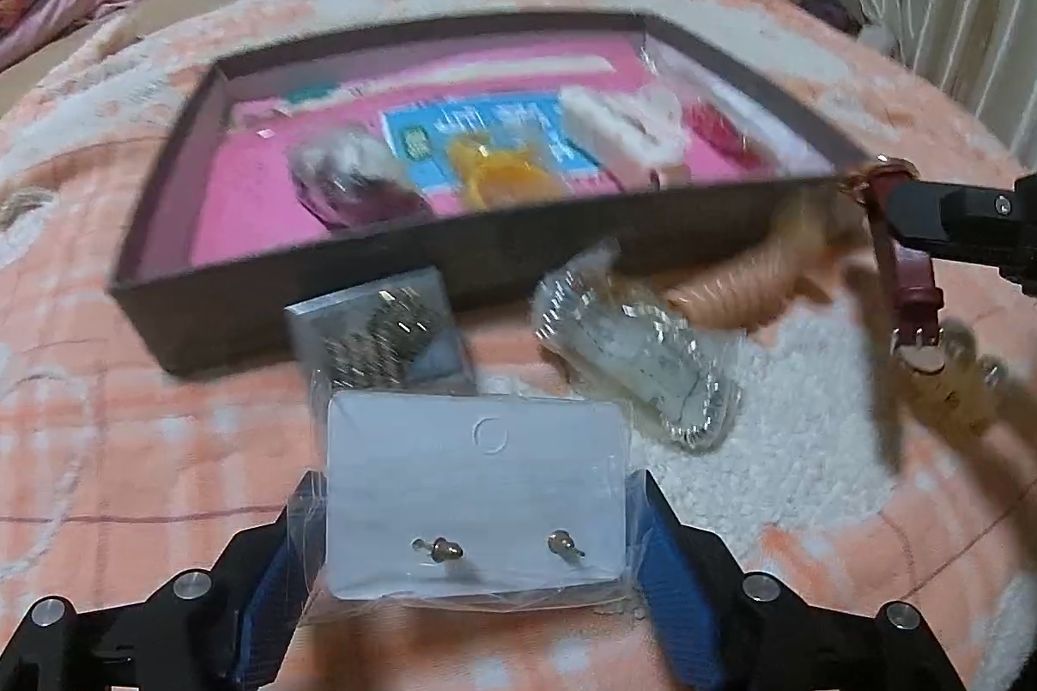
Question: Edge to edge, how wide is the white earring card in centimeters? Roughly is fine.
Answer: Just about 4 centimeters.

